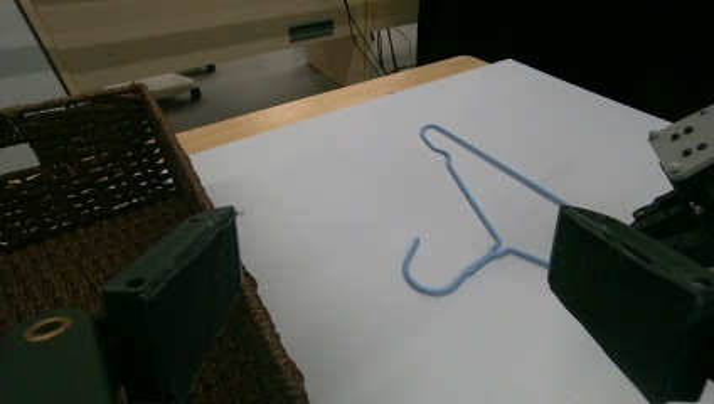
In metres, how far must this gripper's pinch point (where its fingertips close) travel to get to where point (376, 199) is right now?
0.269

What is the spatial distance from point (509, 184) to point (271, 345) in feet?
1.126

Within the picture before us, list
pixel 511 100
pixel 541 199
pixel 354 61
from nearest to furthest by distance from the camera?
pixel 541 199
pixel 511 100
pixel 354 61

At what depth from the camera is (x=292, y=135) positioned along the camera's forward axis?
1.549 ft

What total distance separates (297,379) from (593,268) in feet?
0.324

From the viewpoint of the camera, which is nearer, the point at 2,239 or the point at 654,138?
the point at 654,138

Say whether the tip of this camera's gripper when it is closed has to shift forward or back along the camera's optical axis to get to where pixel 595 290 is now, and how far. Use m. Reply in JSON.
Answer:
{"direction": "back", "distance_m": 0.034}

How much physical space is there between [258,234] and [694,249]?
0.328 meters

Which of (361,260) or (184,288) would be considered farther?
(361,260)

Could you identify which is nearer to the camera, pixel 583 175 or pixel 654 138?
pixel 654 138

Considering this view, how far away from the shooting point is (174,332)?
0.216 ft

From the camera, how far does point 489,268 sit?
1.039ft

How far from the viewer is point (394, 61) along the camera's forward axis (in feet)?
6.358

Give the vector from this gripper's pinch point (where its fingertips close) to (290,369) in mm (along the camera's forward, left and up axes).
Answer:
(15, 33, -51)

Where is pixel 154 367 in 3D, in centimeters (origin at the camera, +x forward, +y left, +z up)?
(6.1, 3.4, -2.8)

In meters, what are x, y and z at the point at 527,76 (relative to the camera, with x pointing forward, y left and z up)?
(0.623, -0.292, 0.216)

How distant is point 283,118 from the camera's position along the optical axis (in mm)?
538

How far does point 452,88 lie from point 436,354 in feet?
1.467

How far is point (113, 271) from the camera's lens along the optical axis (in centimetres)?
30.1

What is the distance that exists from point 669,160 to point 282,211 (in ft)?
1.017

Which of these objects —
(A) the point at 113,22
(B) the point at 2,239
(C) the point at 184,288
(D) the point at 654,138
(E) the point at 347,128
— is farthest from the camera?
(A) the point at 113,22

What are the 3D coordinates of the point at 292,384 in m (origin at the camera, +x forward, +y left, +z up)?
(0.125, 0.022, -0.063)

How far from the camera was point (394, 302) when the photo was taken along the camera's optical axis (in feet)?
0.953

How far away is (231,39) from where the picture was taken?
138.5 centimetres

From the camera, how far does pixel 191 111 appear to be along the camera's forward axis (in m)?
1.680

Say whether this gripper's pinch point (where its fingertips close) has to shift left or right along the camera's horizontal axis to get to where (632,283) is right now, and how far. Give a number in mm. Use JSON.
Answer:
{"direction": "right", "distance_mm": 43}

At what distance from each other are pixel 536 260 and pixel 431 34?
123.6 cm
